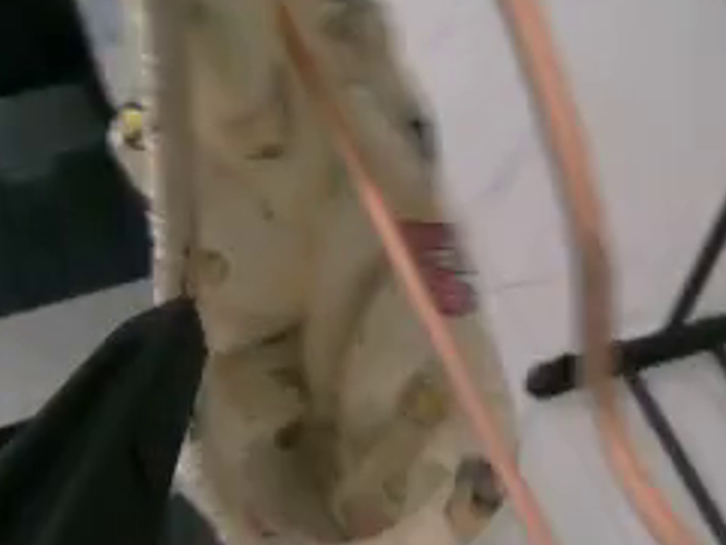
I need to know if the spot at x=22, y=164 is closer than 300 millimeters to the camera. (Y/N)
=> N
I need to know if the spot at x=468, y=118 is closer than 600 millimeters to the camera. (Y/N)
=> N
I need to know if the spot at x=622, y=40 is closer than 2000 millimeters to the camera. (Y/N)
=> Y
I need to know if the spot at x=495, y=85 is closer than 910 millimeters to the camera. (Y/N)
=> N
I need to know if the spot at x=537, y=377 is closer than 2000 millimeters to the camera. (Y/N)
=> Y
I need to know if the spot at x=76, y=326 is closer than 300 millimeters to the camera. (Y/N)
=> N
